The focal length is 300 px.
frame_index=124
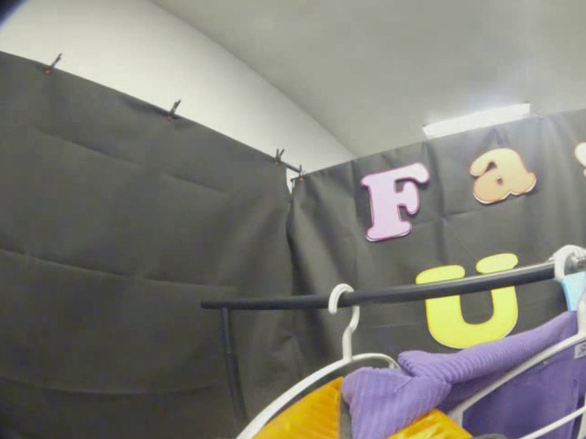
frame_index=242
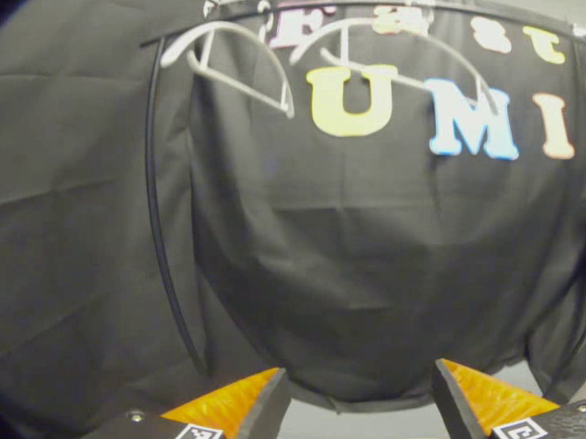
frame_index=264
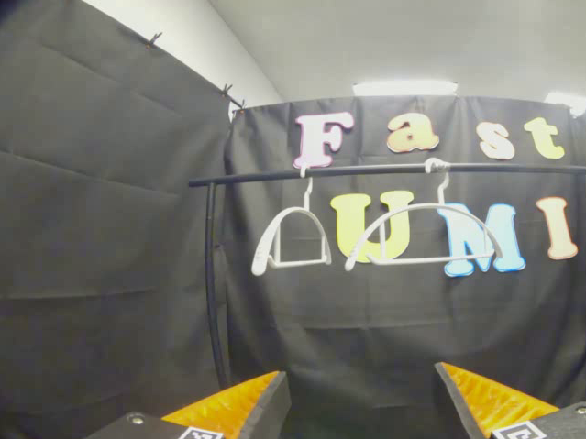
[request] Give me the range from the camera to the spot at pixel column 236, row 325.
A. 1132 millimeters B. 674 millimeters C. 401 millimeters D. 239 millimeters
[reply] A
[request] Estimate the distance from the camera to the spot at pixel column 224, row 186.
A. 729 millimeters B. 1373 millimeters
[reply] B
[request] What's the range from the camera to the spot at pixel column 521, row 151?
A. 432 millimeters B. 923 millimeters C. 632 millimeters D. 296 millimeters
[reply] B
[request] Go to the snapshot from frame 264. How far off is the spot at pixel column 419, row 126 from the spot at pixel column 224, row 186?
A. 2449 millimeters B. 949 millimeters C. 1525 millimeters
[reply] B
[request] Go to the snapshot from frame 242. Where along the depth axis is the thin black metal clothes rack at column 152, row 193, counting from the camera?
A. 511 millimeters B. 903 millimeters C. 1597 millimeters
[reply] A
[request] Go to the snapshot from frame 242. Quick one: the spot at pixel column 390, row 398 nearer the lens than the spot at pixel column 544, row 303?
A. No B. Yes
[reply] A
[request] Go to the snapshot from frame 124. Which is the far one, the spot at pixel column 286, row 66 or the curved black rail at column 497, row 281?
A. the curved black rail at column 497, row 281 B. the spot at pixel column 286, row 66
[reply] B
